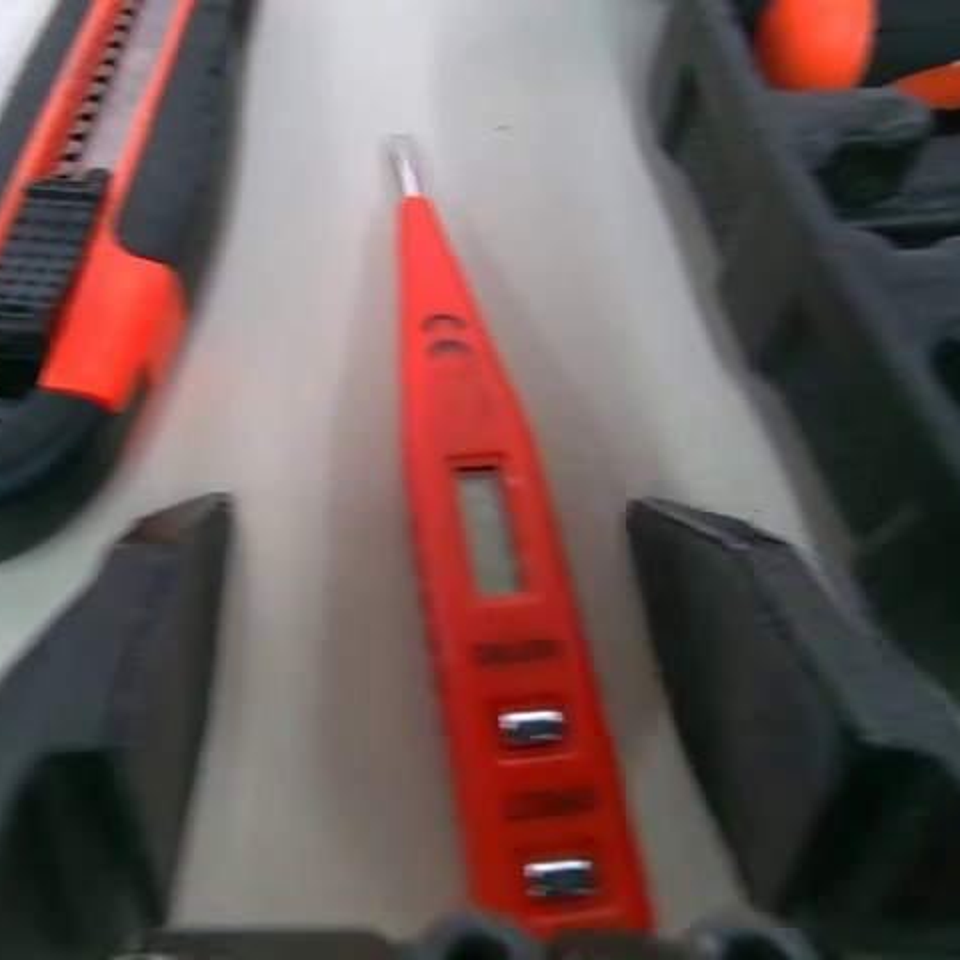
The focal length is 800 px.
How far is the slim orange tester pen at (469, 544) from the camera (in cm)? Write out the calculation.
Actual size ~ 1.6 cm
Edges: (417, 556), (554, 526)
Apparent size = sqrt((554 - 417)**2 + (556 - 526)**2) = 140 px
Depth = focal length * actual size / apparent size = 800 * 1.6 / 140 = 9.1 cm
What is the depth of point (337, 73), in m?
0.135
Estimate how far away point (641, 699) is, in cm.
9.0
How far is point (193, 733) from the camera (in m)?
0.084
